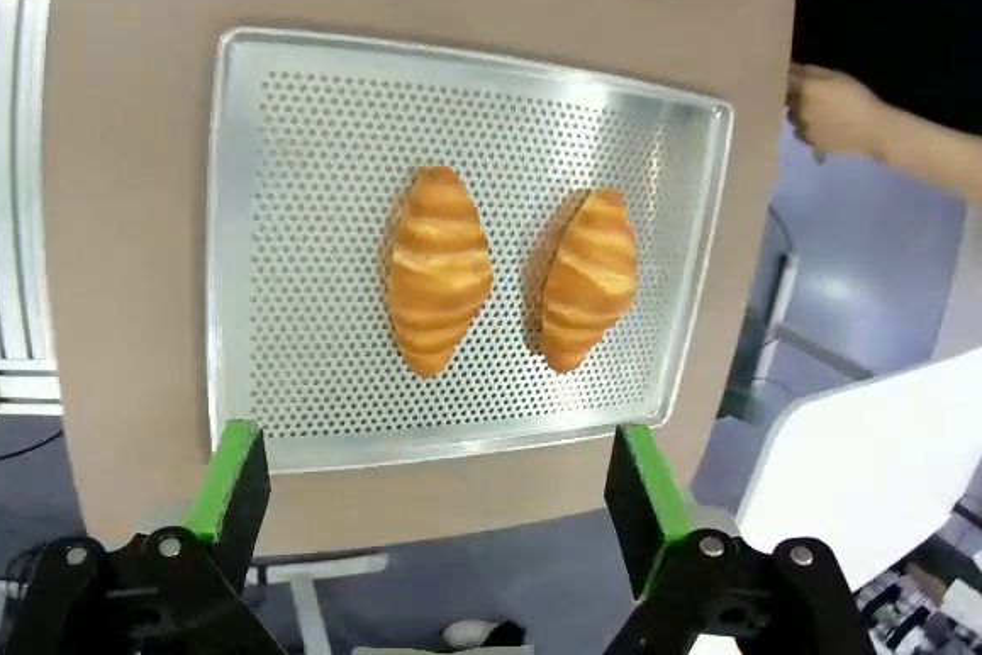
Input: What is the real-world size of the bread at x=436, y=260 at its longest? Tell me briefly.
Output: Measured end to end, the bread at x=436, y=260 is approximately 13.9 cm.
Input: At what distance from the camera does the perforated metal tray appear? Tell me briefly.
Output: From the viewpoint of this photo, the perforated metal tray is 38.0 cm away.
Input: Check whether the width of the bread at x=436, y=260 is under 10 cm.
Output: yes
